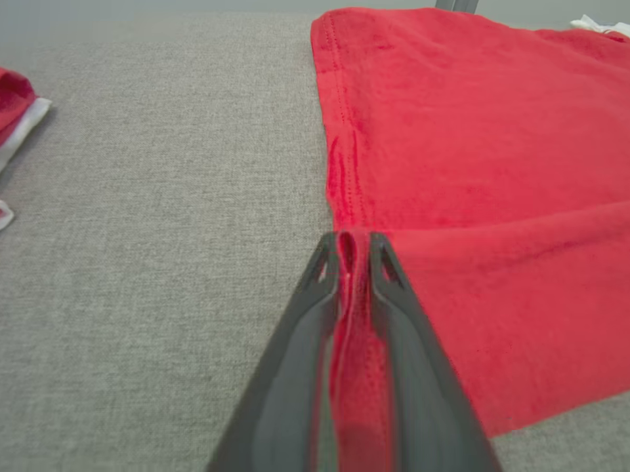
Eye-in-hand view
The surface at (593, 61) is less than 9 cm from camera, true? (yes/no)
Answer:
no
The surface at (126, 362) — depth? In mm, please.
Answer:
Somewhere near 117 mm.
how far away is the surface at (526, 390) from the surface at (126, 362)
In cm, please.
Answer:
Around 14.0 cm, point to point.
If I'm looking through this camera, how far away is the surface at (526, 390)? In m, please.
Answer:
It's about 0.105 m away.
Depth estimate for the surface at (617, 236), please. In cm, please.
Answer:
Estimated at 13.1 cm.
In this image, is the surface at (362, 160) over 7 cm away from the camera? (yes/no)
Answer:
yes
